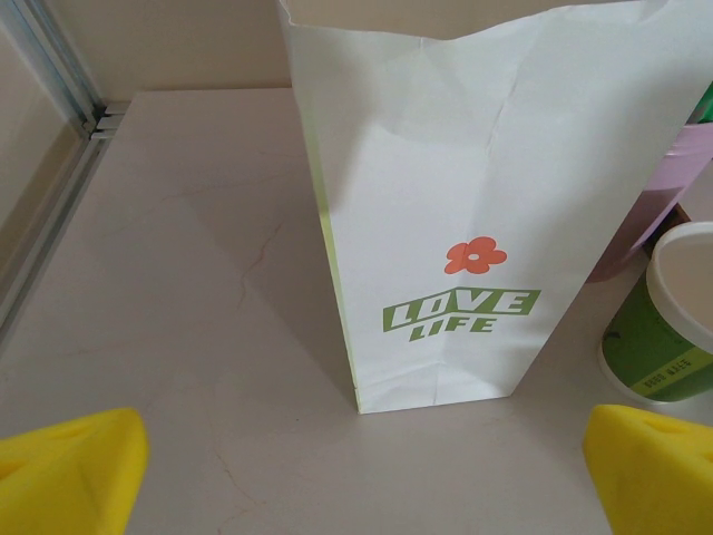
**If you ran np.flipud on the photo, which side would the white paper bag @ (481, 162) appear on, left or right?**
right

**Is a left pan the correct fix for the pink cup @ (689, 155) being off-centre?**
no

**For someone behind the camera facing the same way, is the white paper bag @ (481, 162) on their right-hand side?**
yes

